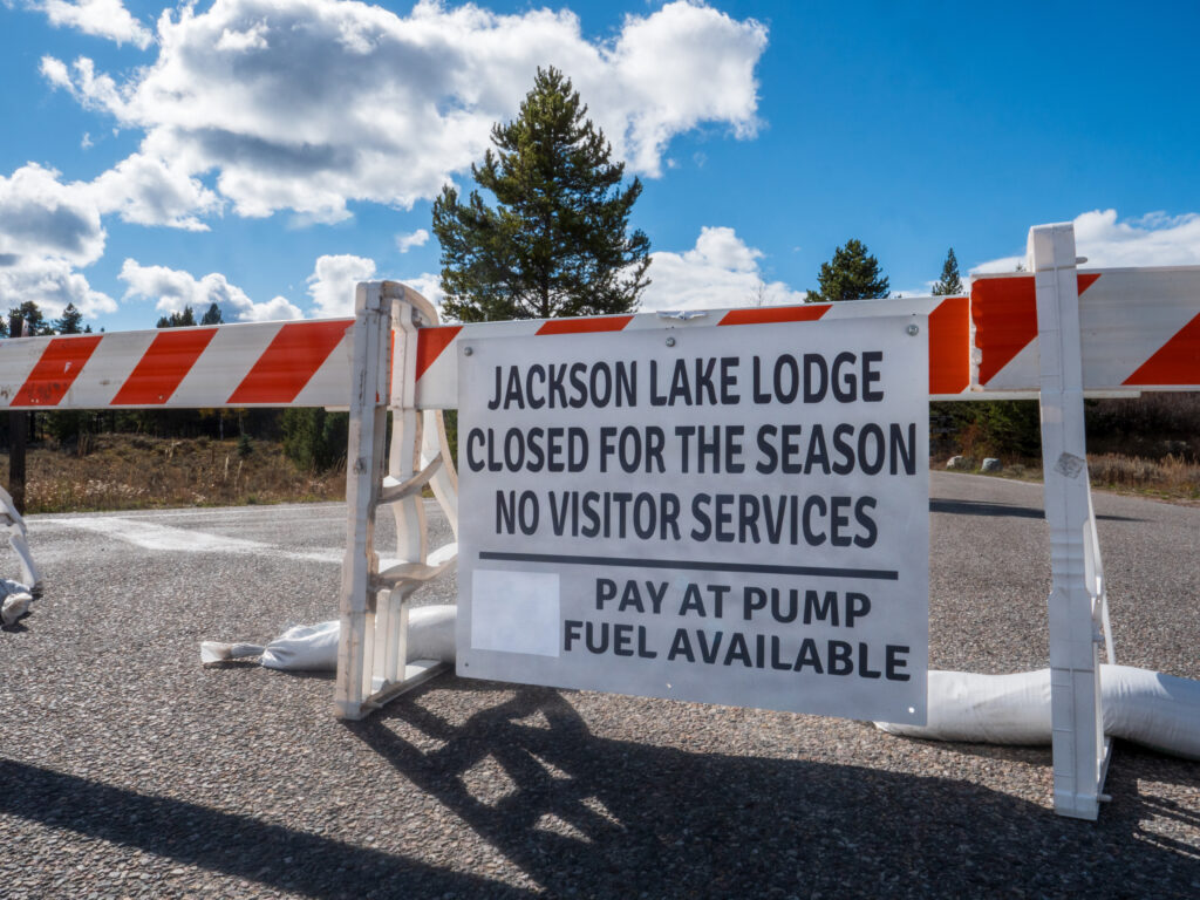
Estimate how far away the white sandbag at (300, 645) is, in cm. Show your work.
Opposite edges: (263, 650), (338, 650)
Physical size ~ 32.0 cm
Size in pixels = 338 - 263 = 75 px
Focal length ~ 780 px
Distance from the camera = focal length * physical size / size in pixels = 780 * 32.0 / 75 = 332.8 cm
